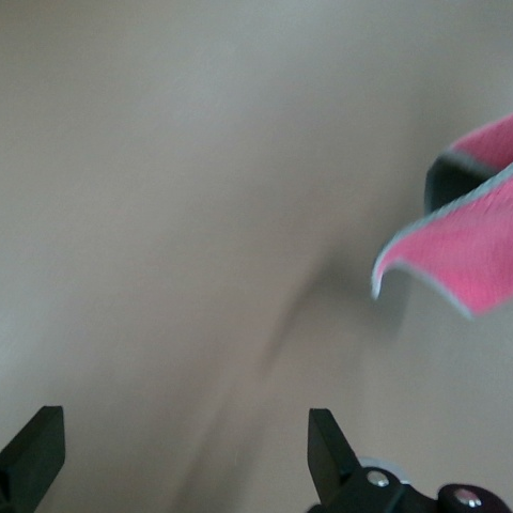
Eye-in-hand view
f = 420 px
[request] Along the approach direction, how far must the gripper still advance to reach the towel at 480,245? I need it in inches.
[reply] 4.7 inches.
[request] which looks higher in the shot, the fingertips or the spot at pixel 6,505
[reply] The fingertips are higher in the shot.
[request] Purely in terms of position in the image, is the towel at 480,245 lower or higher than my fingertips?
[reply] In the image, the towel at 480,245 appears higher than the fingertips.
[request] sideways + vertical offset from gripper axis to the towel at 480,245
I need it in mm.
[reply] Shift 189 millimeters to the right and 63 millimeters up.
